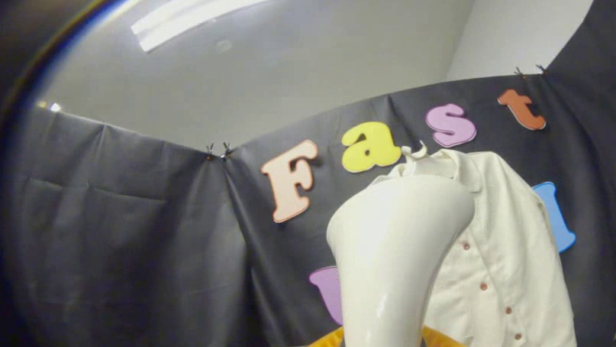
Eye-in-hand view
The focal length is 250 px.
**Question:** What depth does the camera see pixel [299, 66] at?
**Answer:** 245.6 centimetres

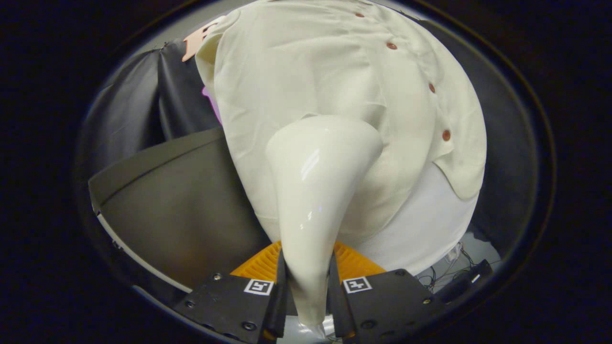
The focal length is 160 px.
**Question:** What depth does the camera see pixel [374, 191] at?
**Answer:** 16.5 centimetres

